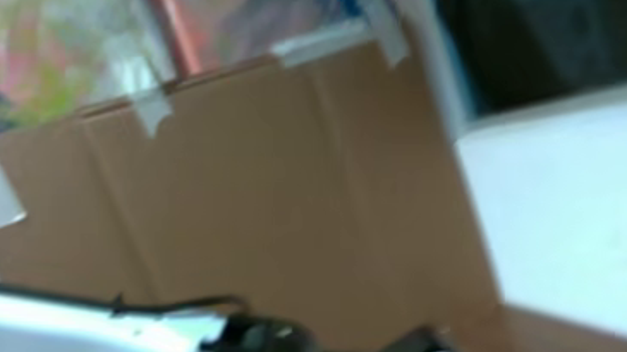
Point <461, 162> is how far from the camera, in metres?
1.094 metres
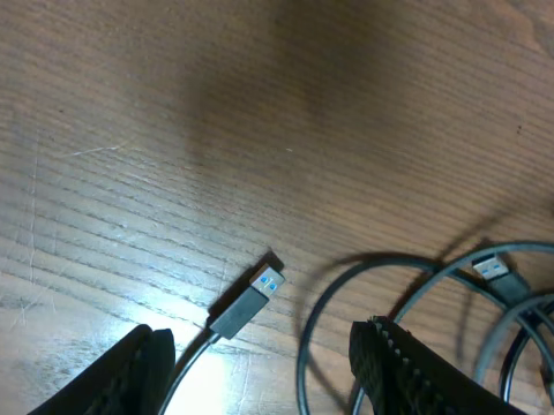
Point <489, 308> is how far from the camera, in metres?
0.203 metres
